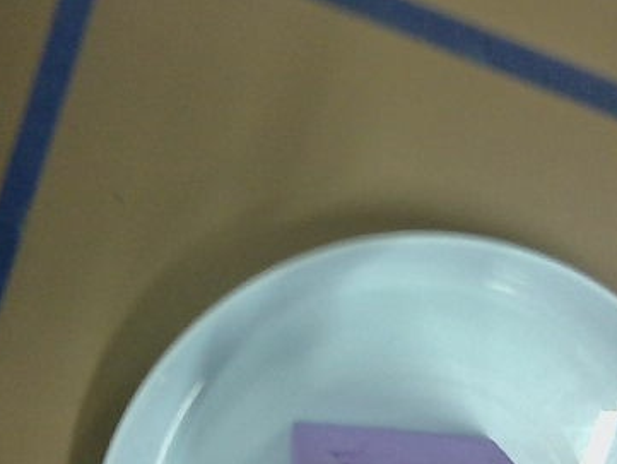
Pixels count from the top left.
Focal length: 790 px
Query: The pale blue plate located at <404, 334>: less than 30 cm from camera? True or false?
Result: True.
